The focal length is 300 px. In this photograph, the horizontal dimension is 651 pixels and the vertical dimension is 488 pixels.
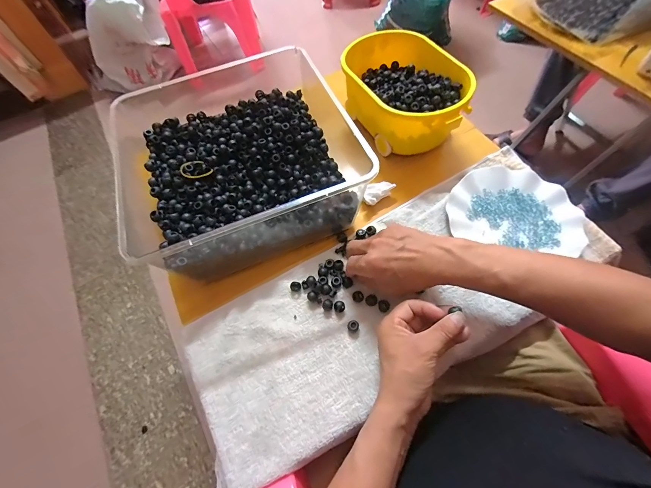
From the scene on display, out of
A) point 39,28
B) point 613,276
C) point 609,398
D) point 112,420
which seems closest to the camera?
point 613,276

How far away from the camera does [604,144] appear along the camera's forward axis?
1.099 meters

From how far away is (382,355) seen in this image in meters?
0.333

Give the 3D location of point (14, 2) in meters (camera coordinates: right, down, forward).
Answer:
(-1.394, -1.083, 1.334)

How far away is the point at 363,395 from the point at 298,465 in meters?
0.102

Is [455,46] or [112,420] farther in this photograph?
[455,46]

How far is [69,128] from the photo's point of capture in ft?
4.669

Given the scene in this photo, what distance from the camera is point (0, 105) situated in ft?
4.678

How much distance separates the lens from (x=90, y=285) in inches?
40.71

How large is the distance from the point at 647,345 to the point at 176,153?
61.2cm

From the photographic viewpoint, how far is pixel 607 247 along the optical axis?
427mm

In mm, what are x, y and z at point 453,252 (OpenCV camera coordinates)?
(146, 10, 340)

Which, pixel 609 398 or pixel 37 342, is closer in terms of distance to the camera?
pixel 609 398

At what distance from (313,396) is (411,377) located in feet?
0.427

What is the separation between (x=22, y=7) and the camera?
135.9 centimetres

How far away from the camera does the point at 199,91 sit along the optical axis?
5.126 ft

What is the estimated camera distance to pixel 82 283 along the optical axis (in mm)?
1023

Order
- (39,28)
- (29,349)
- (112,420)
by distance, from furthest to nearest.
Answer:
(39,28)
(29,349)
(112,420)

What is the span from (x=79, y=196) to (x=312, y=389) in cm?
141.1

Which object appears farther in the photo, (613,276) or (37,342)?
(37,342)

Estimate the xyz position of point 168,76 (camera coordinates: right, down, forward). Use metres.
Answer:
(-0.830, -0.886, 1.575)

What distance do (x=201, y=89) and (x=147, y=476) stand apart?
5.340 feet

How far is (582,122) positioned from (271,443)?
149.1 cm
